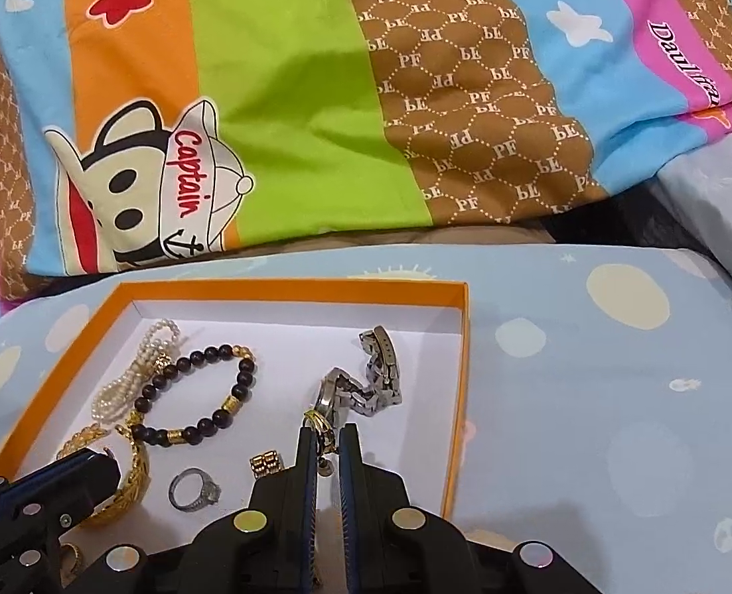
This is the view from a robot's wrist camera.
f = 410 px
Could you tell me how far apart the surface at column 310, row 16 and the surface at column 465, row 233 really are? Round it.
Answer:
Straight line: 23cm.
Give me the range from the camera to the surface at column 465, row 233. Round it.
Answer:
31cm from the camera.
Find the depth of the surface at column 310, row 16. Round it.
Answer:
Close to 29cm.
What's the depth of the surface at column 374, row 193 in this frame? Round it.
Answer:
32cm or so.
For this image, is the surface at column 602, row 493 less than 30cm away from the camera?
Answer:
Yes.
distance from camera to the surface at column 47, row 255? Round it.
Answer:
Approximately 34cm.
